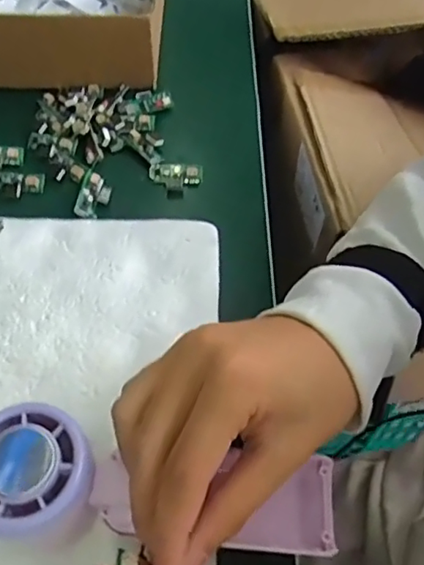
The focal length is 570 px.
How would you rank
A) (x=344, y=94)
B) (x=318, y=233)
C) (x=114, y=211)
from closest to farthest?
1. (x=114, y=211)
2. (x=318, y=233)
3. (x=344, y=94)

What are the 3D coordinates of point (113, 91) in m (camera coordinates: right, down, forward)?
(-0.084, -0.163, 0.478)

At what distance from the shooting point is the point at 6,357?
13.28 inches

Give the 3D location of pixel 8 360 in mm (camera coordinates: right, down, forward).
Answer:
(-120, 46, 336)

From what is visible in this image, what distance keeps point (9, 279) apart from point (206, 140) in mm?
214

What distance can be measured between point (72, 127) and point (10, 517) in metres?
0.297

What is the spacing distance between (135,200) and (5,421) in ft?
0.658

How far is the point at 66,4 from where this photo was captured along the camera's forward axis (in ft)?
1.605

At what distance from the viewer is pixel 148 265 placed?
0.377 metres

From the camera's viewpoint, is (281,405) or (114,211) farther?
(114,211)

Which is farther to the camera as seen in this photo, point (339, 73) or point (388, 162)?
point (339, 73)

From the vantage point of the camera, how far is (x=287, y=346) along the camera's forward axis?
251 millimetres

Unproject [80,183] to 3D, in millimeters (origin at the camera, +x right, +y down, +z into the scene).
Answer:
(-98, -74, 420)

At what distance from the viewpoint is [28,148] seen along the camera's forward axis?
44.5 centimetres

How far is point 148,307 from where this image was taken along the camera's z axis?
1.171ft

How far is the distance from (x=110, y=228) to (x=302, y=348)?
0.190 meters

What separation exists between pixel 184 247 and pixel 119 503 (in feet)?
0.569

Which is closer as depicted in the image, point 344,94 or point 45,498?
point 45,498

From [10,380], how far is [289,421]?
0.556 feet

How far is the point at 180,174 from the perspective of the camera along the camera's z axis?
42.6 centimetres

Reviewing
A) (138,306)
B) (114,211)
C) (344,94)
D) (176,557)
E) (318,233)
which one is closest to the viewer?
(176,557)

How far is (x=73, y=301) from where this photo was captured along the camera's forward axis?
35.9 centimetres

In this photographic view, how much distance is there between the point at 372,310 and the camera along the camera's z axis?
28.2cm
